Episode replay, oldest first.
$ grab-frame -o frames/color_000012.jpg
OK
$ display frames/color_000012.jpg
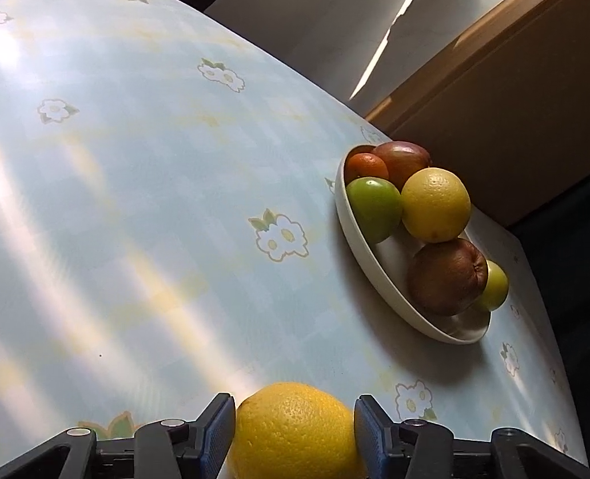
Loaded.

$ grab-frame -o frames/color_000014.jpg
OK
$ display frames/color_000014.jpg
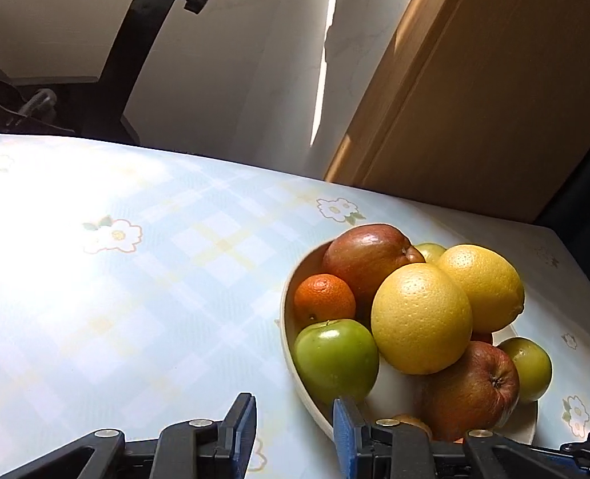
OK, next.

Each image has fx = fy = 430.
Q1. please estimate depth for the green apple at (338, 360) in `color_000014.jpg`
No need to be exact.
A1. About 22cm from the camera.

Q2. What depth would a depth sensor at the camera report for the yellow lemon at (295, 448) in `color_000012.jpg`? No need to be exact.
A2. Somewhere near 13cm.

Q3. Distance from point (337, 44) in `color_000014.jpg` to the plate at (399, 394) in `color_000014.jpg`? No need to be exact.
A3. That's roughly 49cm.

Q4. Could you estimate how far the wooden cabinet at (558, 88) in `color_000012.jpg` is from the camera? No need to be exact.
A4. 47cm, roughly.

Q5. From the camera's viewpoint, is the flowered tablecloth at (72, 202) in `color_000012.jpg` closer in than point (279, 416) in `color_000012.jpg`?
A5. no

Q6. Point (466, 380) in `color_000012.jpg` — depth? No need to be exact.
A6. About 33cm.

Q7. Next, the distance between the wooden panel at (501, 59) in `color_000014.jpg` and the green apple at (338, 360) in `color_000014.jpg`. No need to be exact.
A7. approx 36cm

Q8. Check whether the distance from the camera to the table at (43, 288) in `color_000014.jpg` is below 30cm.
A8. yes

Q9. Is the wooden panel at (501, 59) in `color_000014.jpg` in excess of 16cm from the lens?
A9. yes

